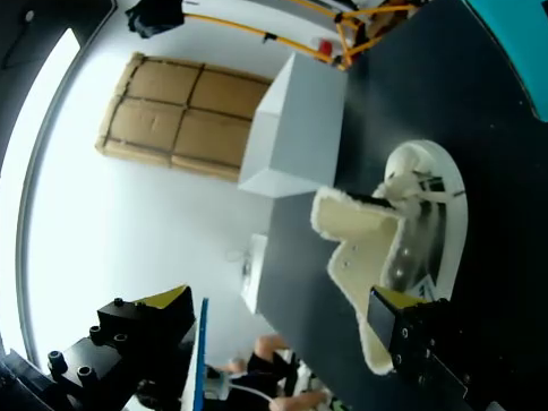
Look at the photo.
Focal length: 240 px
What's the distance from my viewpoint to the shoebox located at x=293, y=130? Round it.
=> 45 centimeters
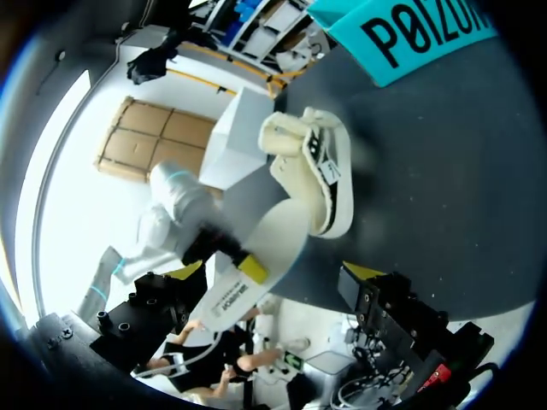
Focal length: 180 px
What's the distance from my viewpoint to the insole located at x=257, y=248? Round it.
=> 27 centimeters
